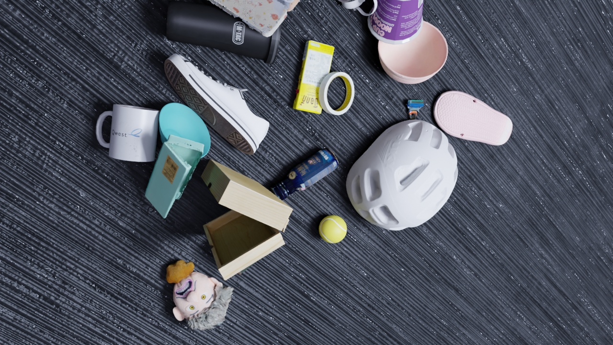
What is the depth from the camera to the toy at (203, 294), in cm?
94.8
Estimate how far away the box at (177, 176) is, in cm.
82.6
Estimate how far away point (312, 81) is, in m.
0.95
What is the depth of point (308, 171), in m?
0.95
